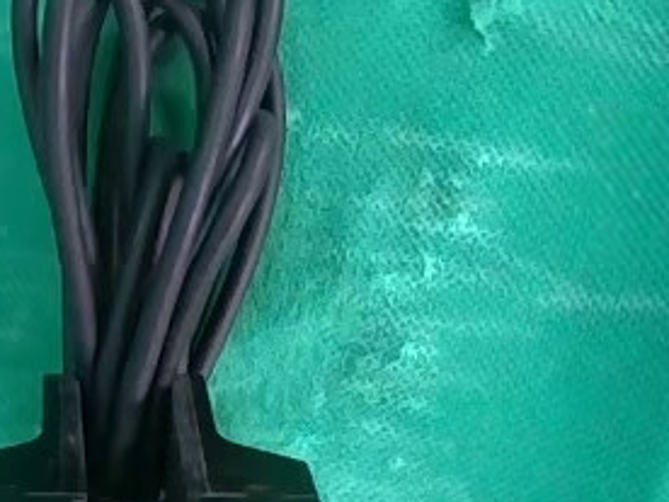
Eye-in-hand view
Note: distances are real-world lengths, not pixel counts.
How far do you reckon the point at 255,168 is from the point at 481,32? Roughly 4.6 cm.
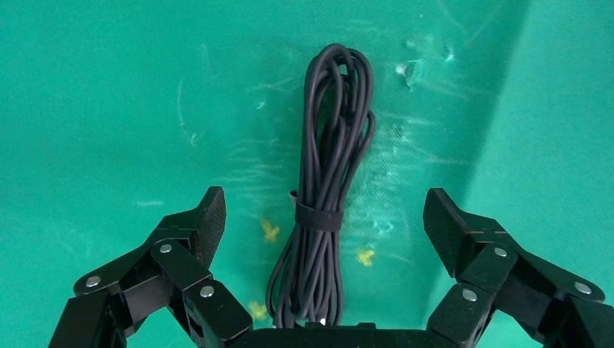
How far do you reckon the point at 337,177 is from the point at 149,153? Roughly 12.4 cm.
